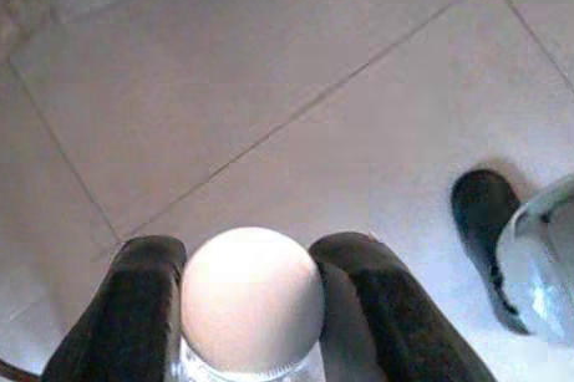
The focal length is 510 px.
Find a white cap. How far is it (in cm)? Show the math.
Pixel: (252, 285)
Endpoints: (253, 228), (253, 381)
Span in the image = 381 - 228 = 153 px
Real span ≈ 2.6 cm
Distance = focal length · real span / span in the image = 510 · 2.6 / 153 = 8.7 cm
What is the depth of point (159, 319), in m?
0.070
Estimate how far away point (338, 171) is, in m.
0.626
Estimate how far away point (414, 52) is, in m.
0.585
